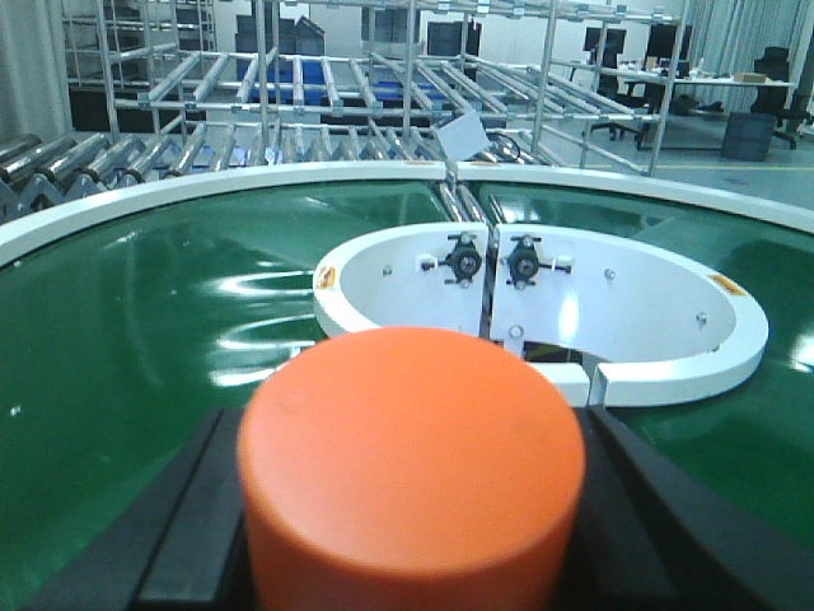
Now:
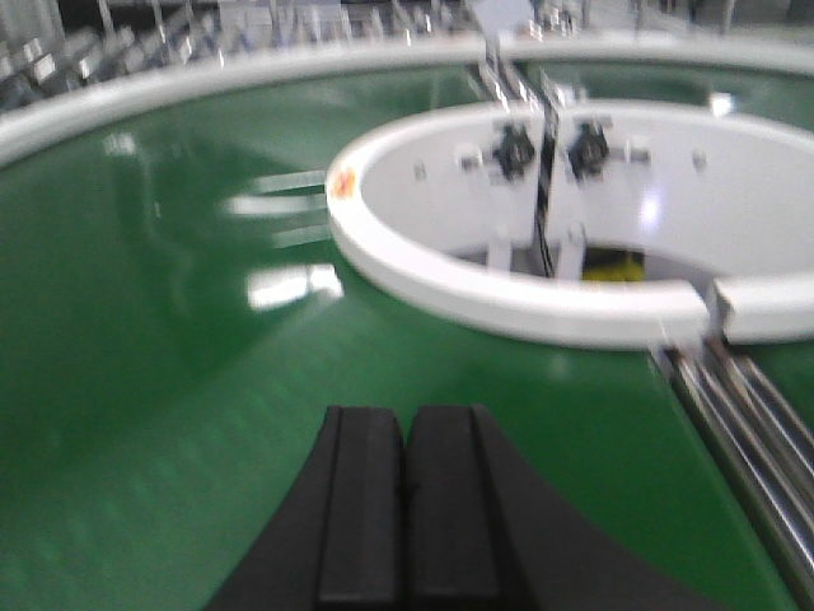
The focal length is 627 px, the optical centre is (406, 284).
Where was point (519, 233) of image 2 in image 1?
[467, 324]
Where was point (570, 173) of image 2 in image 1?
[509, 278]
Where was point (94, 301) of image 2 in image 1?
[125, 360]
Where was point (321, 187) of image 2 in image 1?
[305, 279]
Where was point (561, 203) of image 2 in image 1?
[501, 302]
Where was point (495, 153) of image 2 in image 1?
[448, 257]
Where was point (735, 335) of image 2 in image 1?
[610, 400]
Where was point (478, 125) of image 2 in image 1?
[436, 233]
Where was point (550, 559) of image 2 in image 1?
on the gripper
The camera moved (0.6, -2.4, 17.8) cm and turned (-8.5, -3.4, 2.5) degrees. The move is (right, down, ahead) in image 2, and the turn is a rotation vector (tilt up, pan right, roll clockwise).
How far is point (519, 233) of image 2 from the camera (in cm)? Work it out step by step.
In image 1: (467, 324)
Lens distortion: small
With the camera's turn undone = (467, 324) rotated by (8.5, 3.4, -2.5) degrees = (505, 227)
Parallax in x = 505 - 519 = -14 px
Pixels from centre = 505 - 406 = 99 px
Depth = (focal length * move right - pixels from centre * move ahead) / parallax = (627 * 0.6 - 99 * 17.8) / (-14) = (376.2 - 1762.2) / (-14) = -1386 / (-14) = 99.0 cm
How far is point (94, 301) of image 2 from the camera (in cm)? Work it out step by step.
In image 1: (125, 360)
Lens distortion: small
With the camera's turn undone = (125, 360) rotated by (8.5, 3.4, -2.5) degrees = (172, 277)
Parallax in x = 172 - 94 = 78 px
Pixels from centre = 172 - 406 = -234 px
Depth = (focal length * move right - pixels from centre * move ahead) / parallax = (627 * 0.6 - (-234) * 17.8) / 78 = (376.2 - (-4165.2)) / 78 = 4541.4 / 78 = 58.2 cm
